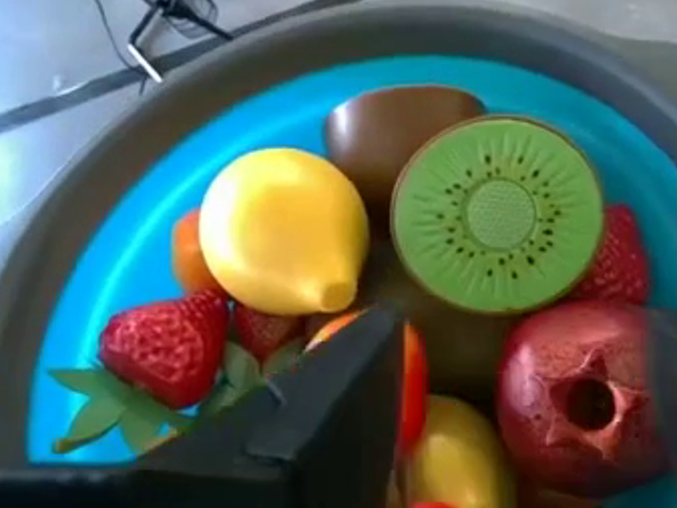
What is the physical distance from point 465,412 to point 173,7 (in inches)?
62.36

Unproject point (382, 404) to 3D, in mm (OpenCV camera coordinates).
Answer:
(6, 20, 89)

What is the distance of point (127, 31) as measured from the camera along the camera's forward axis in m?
2.00

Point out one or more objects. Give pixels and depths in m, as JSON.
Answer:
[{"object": "cut kiwi", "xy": [499, 209], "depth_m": 0.151}, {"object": "dark maroon fruit", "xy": [583, 400], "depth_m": 0.135}, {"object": "strawberry", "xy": [167, 348], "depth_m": 0.176}, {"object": "yellow lemon", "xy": [282, 231], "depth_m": 0.162}]

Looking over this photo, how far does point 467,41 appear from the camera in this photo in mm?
195

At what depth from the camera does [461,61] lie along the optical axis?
19.9cm

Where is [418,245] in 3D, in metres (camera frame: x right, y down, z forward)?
(0.019, -0.002, 0.154)

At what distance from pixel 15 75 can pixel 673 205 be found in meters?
2.19

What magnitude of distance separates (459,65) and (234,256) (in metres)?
0.09

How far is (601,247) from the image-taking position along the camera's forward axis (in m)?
0.16

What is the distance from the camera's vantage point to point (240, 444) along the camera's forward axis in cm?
6.5

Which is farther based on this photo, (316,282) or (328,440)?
(316,282)

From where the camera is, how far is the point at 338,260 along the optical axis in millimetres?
158

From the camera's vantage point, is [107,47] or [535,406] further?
[107,47]

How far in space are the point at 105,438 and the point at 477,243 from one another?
0.349 feet

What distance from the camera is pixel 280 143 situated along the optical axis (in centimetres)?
21.6

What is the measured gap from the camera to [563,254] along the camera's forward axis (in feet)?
0.49

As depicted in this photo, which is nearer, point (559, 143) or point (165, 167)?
point (559, 143)
